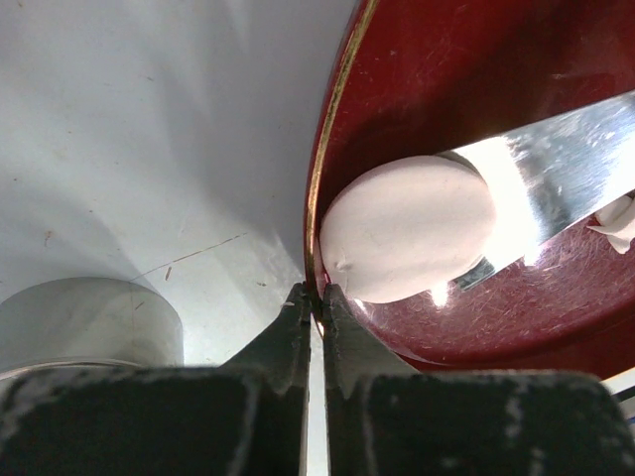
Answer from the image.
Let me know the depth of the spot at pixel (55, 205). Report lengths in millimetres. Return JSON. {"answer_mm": 123}
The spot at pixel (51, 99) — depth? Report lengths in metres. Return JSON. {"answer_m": 0.11}
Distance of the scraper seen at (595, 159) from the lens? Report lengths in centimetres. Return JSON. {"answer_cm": 14}
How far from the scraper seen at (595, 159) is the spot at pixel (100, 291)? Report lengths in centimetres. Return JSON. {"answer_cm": 17}
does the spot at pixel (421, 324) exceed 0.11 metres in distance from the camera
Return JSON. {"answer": true}
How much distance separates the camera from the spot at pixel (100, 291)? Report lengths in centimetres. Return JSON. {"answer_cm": 14}
